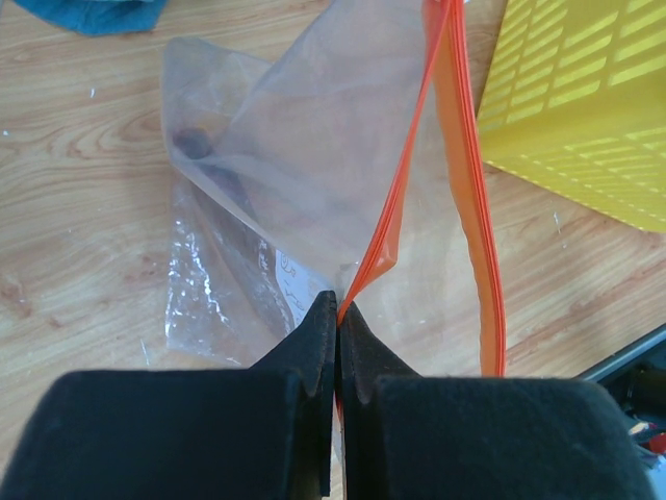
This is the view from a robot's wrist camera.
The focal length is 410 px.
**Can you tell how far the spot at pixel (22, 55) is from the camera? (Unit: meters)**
0.283 m or so.

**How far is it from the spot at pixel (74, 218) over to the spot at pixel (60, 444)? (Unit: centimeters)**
Somewhere around 32.1 cm.

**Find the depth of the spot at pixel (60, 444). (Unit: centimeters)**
3.1 cm, roughly.

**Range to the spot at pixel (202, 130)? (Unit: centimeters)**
32.1 cm, roughly.

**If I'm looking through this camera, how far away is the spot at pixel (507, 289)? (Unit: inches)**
It's roughly 16.5 in from the lens.

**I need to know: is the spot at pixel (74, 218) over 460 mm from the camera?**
no

